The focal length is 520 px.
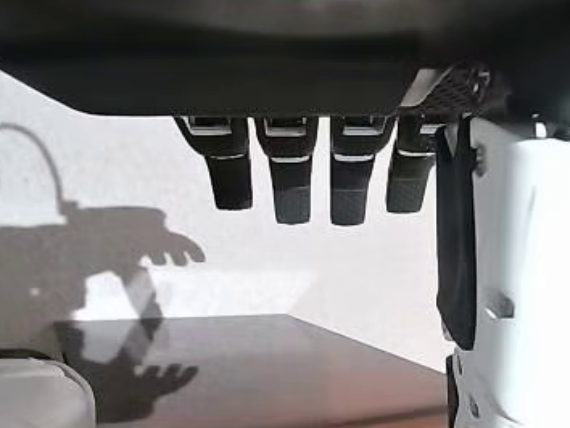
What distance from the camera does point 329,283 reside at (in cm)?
56.5

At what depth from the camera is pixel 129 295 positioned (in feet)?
1.622

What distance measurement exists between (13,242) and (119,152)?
0.120 meters

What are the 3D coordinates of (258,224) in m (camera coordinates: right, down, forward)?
(-0.027, 0.011, 0.543)

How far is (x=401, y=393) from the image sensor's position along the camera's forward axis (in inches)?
12.05

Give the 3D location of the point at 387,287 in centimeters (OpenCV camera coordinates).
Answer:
(11.9, 8.5, 59.3)

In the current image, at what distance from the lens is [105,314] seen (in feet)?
1.595

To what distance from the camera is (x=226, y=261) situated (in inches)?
20.64

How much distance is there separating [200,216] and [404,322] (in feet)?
0.874

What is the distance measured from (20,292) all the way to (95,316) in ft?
0.210

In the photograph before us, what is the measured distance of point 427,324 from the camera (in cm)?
61.0

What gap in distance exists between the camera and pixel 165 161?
51.7 cm

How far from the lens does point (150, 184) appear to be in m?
0.510

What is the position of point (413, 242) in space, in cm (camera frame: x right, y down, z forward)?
(15.5, 3.4, 61.8)

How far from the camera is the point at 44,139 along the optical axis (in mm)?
488

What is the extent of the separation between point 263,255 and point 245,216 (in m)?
0.044

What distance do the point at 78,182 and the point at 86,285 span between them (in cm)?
9.4

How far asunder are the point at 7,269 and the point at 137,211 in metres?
0.118
